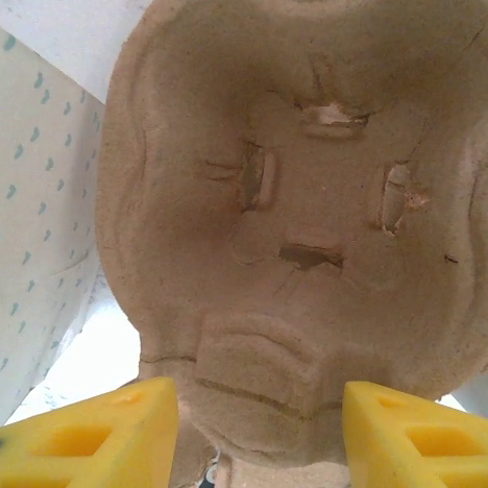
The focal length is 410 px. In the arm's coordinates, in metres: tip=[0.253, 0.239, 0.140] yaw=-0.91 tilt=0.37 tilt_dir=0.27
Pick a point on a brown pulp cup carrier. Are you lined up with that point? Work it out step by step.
Brown pulp cup carrier: at (328, 156)
Spot straight below the gripper: (225, 280)
Error right in the picture ≈ 0.026 m
Error up in the picture ≈ 0.057 m
Picture right, in the arm's axes = (cos(yaw), sin(yaw)) = (cos(-0.91), sin(-0.91)) = (0.614, -0.790)
Picture up, in the arm's axes = (-sin(yaw), cos(yaw)) = (0.790, 0.614)
Move = error right × picture right + error up × picture up = 0.026 × (0.614, -0.790) + 0.057 × (0.790, 0.614) = (0.061, 0.014) m
Target = tip + move = (0.253, 0.239) + (0.061, 0.014) = (0.314, 0.253) m
Length of the move = √(0.061² + 0.014²) = 0.063 m
Lined up (within 0.02 m)? 0.063 ≥ 0.02, so no
